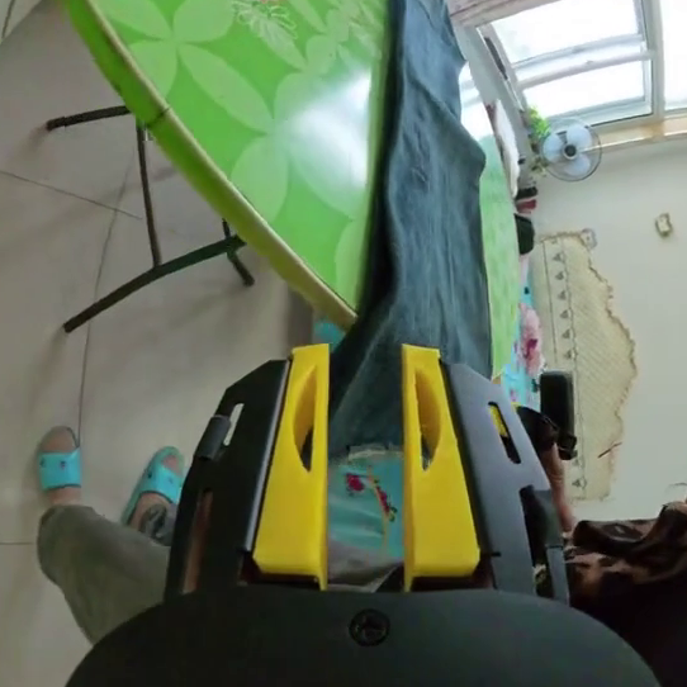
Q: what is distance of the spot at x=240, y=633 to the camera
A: 0.04 m
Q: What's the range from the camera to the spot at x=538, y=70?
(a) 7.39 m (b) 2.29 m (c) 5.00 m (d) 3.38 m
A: (b) 2.29 m
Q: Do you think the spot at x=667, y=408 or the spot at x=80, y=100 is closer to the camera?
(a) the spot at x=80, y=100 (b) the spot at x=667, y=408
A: (a) the spot at x=80, y=100
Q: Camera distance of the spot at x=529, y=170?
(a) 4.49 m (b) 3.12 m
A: (b) 3.12 m
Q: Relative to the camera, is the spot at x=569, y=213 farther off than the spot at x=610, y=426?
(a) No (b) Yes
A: (b) Yes
